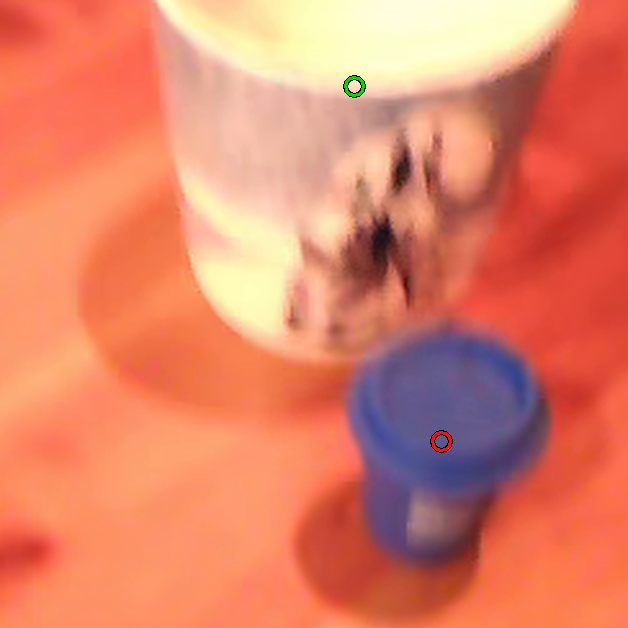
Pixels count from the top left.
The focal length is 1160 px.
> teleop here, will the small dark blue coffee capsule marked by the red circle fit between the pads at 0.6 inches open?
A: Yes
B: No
B
